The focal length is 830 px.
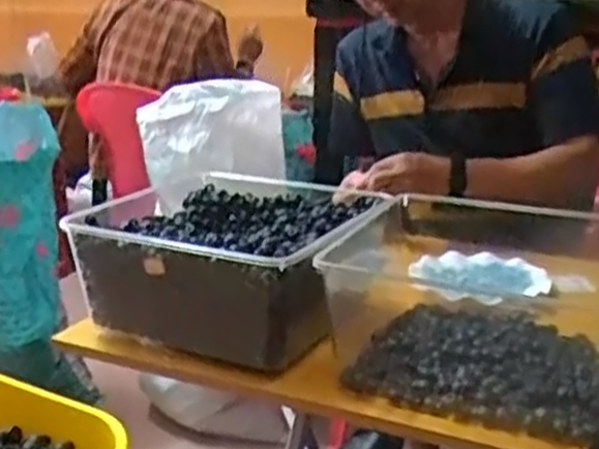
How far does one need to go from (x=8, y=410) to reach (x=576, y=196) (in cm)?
114.3

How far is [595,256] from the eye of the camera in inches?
52.55

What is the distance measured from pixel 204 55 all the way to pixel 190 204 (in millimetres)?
1068

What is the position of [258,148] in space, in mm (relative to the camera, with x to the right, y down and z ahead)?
(-77, -142, 1545)

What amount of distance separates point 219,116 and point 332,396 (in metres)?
0.784

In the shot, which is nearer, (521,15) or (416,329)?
(416,329)

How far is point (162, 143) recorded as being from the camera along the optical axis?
63.54 inches

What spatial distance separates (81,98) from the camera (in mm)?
2249

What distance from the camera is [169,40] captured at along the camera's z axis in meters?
2.106

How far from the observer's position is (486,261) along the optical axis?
3.867 ft

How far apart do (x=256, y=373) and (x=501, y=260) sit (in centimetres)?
46.0

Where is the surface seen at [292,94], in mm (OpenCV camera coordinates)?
(-26, -454, 2892)

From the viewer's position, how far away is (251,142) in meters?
1.538

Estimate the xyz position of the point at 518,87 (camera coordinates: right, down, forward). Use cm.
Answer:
(40.3, -25.2, 152.6)

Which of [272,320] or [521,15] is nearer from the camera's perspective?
[272,320]

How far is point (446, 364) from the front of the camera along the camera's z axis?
0.951m

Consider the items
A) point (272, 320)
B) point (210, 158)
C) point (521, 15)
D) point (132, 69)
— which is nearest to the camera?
point (272, 320)

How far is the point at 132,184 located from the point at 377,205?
143.7 centimetres

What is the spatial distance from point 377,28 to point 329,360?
724 mm

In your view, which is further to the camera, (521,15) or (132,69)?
(132,69)

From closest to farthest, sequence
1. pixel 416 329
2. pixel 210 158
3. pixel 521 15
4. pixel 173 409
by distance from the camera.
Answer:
pixel 416 329 → pixel 521 15 → pixel 210 158 → pixel 173 409

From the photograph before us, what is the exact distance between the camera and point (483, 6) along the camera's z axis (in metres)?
1.303

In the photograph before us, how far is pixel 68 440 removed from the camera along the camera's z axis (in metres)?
0.596
